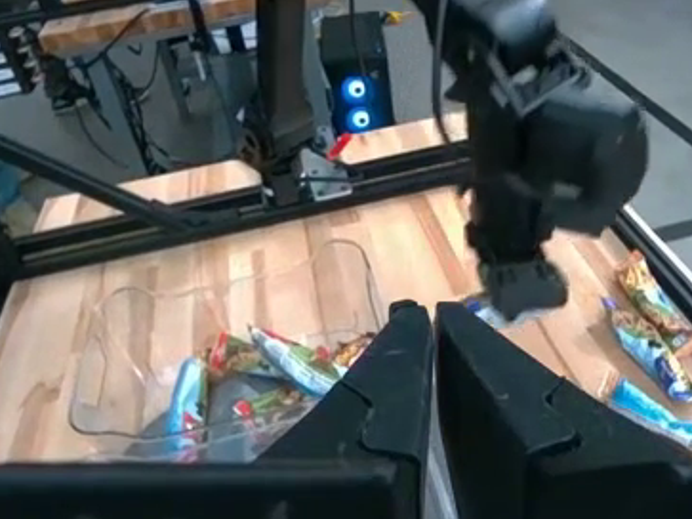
Could you estimate how far the surface at (670, 126) is from the camera?
Answer: I'd estimate 239.1 centimetres.
Please determine whether the surface at (122, 279) is closer to the camera than the surface at (368, 422).
Answer: No.
Find the distance between the surface at (527, 294) and the camera.
Answer: It's about 44.3 centimetres away.
Estimate how far from the lens the surface at (92, 208) is.
Answer: Maybe 89.9 centimetres.
What is the depth value of the surface at (204, 182)?
Answer: That's 92.2 centimetres.
